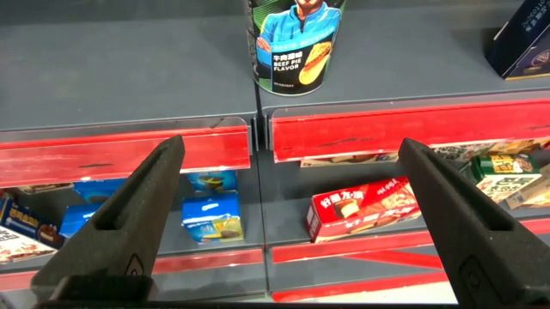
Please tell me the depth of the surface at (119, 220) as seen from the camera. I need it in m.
The surface at (119, 220) sits about 0.080 metres away.

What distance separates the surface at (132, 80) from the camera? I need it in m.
0.248 metres from the camera.

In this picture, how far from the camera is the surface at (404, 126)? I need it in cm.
It's about 24.1 centimetres away.

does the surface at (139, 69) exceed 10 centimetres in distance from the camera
Yes.

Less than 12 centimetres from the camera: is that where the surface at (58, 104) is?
No.

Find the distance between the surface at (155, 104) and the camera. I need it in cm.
23.3 centimetres.

